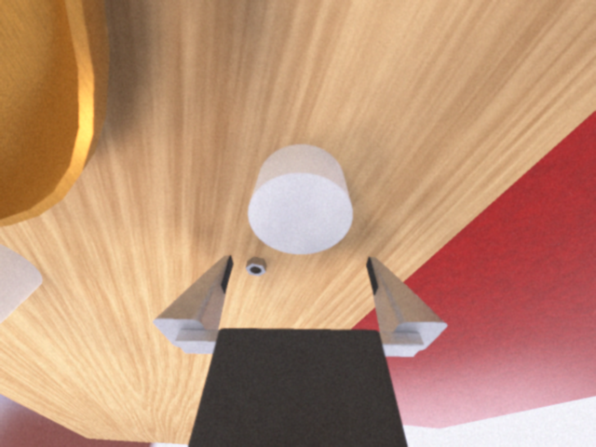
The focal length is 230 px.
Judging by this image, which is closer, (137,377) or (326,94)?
(326,94)

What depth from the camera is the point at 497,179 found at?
4.69 inches

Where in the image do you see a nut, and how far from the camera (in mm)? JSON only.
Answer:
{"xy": [258, 263], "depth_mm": 160}

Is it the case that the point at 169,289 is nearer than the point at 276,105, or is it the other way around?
the point at 276,105

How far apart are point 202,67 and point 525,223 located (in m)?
1.379

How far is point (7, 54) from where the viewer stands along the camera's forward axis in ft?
0.278

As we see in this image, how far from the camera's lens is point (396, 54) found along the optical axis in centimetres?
8.6

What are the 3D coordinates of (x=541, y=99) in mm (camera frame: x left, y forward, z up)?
(-101, 95, 52)

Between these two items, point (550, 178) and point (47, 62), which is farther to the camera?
point (550, 178)

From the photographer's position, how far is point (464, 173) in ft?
0.385

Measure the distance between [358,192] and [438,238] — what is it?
0.220 feet

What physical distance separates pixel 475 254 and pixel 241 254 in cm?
135.2

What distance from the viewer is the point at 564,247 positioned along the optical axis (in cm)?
109.0

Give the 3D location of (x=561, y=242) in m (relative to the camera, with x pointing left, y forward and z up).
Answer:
(-1.237, 1.070, -0.090)

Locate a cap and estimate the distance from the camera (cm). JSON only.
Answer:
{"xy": [300, 201], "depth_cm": 9.6}

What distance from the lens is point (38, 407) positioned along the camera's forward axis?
1.719ft

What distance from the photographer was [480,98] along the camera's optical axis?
3.74 inches

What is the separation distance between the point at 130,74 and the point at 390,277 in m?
0.152

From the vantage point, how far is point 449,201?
129 millimetres
